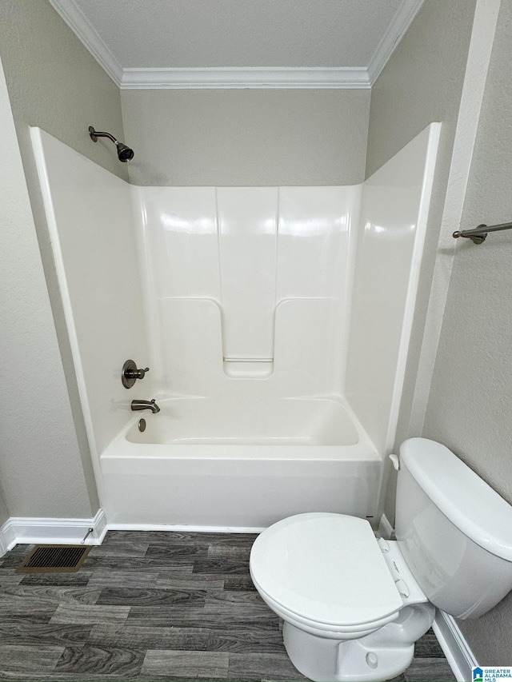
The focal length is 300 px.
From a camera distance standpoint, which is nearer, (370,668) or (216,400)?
(370,668)

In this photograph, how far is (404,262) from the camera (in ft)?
3.97

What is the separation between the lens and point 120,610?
119cm

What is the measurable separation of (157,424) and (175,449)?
2.02ft

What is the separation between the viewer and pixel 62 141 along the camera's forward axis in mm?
1201

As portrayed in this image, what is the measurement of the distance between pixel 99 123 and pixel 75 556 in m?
2.08

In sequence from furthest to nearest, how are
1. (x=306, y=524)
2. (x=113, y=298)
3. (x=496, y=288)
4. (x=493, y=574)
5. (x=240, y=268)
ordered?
(x=240, y=268) > (x=113, y=298) > (x=306, y=524) > (x=496, y=288) > (x=493, y=574)

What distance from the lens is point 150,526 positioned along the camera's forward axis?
5.02ft

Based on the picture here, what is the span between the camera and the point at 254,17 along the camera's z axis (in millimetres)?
1252

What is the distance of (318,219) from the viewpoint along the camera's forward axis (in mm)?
1871

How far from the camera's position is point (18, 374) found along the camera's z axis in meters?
1.24

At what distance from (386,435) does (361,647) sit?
2.41ft

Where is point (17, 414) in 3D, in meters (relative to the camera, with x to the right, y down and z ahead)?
(-1.02, 0.31, 1.29)

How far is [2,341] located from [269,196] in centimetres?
154

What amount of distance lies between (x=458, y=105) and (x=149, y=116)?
61.8 inches

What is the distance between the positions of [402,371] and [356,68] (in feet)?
5.25

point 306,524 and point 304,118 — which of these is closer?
point 306,524

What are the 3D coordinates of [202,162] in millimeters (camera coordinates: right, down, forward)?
(-314, -1054, 1786)

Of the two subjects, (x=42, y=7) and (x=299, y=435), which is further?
(x=299, y=435)

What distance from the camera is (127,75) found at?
5.36 feet

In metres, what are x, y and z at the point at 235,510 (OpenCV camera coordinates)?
(-0.10, 0.83, 1.47)

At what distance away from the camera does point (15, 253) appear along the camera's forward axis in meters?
1.11

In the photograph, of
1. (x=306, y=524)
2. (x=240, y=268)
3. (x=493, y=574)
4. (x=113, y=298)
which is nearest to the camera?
(x=493, y=574)
